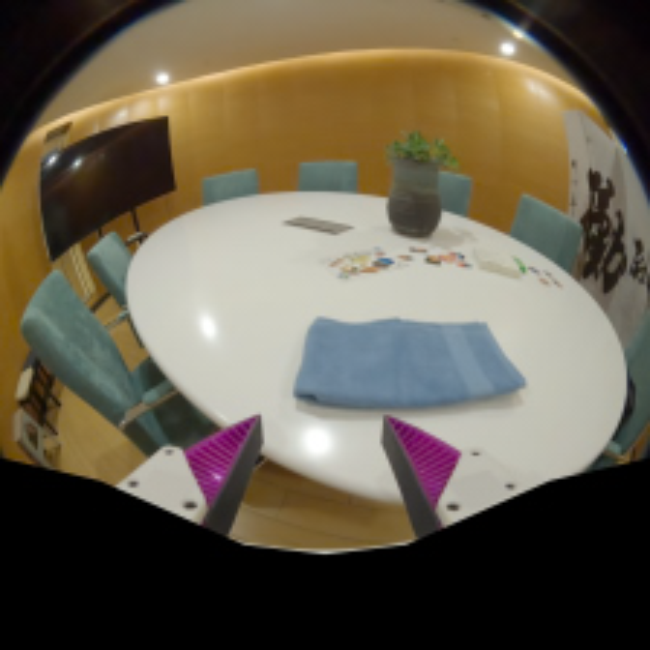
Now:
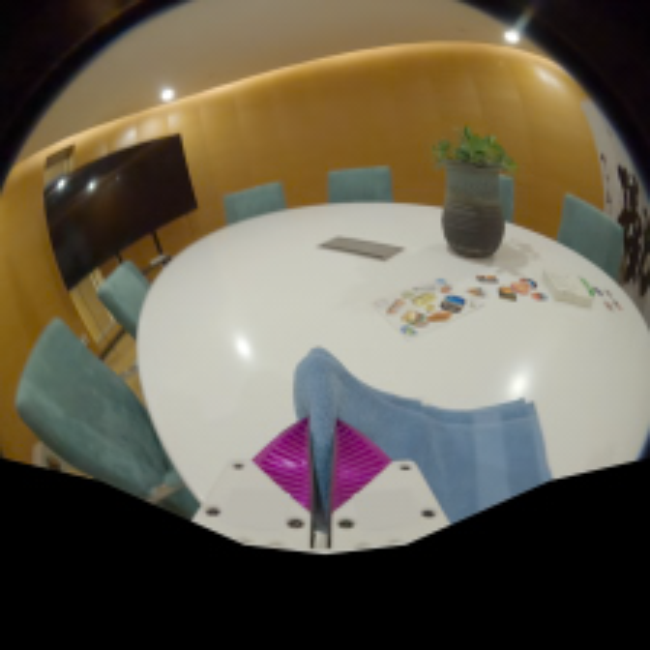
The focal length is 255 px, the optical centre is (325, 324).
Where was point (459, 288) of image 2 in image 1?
[392, 254]
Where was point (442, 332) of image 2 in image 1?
[369, 279]
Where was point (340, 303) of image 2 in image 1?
[295, 260]
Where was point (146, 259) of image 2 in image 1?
[124, 235]
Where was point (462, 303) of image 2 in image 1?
[391, 263]
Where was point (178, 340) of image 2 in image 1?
[164, 286]
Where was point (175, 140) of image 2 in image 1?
[162, 123]
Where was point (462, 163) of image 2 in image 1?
[405, 160]
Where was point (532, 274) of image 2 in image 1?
[463, 250]
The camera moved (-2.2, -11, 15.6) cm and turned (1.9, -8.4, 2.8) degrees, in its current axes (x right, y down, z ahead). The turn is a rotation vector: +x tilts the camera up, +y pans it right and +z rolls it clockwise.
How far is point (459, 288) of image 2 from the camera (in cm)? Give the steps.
Same point in image 1: (392, 254)
Lens distortion: too large to triangulate
Depth ≈ 52.5 cm
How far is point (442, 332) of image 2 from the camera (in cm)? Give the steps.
Same point in image 1: (369, 279)
Lens distortion: too large to triangulate
Depth ≈ 42.4 cm
